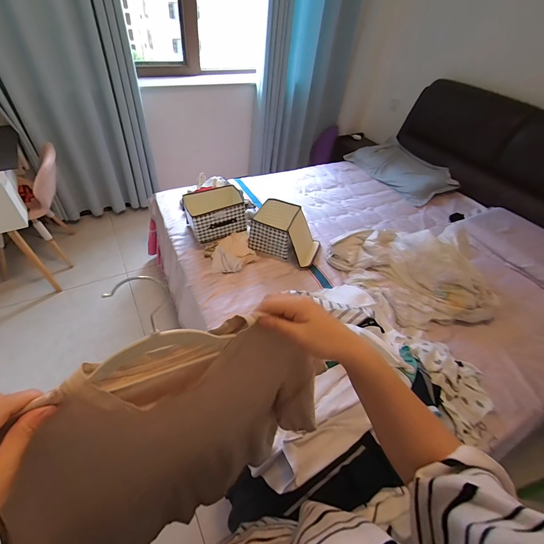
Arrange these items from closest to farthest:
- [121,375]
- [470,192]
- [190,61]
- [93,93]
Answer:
1. [121,375]
2. [93,93]
3. [470,192]
4. [190,61]

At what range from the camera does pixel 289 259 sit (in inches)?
54.05

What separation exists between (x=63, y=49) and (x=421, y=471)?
2450 mm

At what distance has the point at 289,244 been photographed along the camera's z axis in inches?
51.94

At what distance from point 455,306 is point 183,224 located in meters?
1.332

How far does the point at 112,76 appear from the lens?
1794 millimetres

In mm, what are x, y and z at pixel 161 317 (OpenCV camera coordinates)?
(-652, 260, 1687)

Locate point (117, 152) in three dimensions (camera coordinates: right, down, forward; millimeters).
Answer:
(-1160, -902, 2083)

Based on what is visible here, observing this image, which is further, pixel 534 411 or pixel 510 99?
pixel 510 99

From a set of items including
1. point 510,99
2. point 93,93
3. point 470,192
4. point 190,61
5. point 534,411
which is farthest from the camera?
point 190,61

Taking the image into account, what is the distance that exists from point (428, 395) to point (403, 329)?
0.323 metres

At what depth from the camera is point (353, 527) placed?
26.5 centimetres

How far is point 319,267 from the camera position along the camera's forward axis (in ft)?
4.669

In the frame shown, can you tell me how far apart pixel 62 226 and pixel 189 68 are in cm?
164.2

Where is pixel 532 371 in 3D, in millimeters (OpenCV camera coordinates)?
(1010, 382, 1183)

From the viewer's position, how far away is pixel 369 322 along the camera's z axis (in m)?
1.027

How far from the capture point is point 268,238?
1.336m

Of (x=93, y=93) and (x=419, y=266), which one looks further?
(x=93, y=93)

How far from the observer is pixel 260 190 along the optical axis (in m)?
2.045

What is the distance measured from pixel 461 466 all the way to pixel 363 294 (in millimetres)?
916

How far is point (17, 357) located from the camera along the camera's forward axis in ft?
5.156

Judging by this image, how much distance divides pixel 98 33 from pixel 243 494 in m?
2.433

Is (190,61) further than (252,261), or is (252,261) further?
(190,61)
